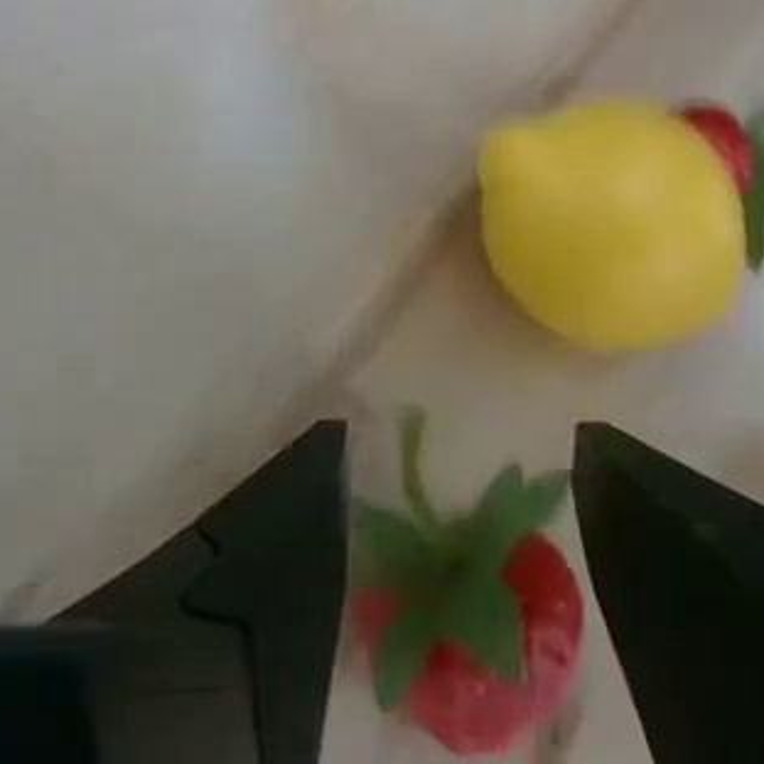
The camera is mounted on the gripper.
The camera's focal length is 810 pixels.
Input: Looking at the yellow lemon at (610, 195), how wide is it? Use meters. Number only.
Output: 0.046
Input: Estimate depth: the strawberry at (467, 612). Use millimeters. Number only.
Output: 118
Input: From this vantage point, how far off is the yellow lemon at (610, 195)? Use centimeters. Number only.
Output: 13.2
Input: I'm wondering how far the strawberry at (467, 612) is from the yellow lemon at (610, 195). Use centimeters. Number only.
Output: 7.0
